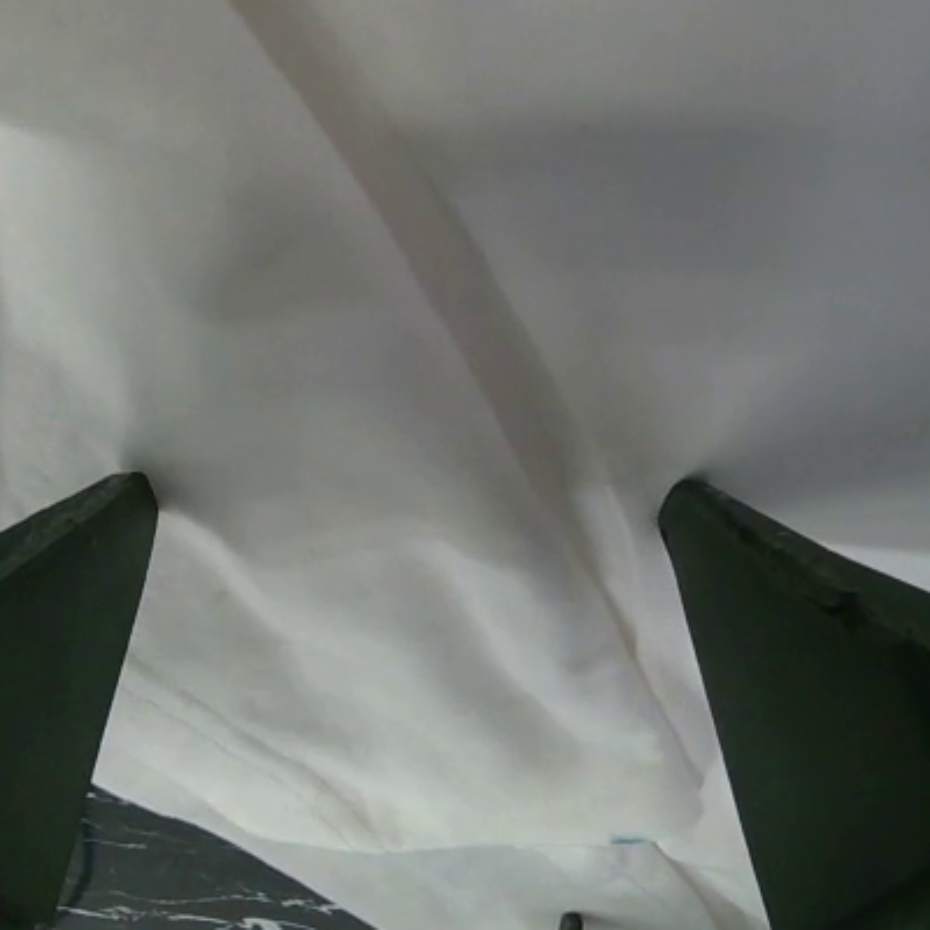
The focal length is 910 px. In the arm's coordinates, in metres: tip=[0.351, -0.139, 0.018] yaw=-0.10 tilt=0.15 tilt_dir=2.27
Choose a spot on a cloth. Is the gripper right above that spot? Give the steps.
Cloth: at (419, 191)
Spot straight below the gripper: (409, 498)
Gap right in the picture ~ 0.001 m
Gap up in the picture ~ 0.054 m
Picture right, in the arm's axes = (cos(yaw), sin(yaw)) = (cos(-0.10), sin(-0.10)) = (0.995, -0.100)
Picture up, in the arm's axes = (-sin(yaw), cos(yaw)) = (0.100, 0.995)
Move = gap right * picture right + gap up * picture up = 0.001 * (0.995, -0.100) + 0.054 * (0.100, 0.995) = (0.006, 0.054) m
New position = tip + move = (0.351, -0.139) + (0.006, 0.054) = (0.357, -0.085) m
Distance to move = sqrt(0.006**2 + 0.054**2) = 0.054 m
Lined up (within 0.02 m)? 0.054 >= 0.02, so no
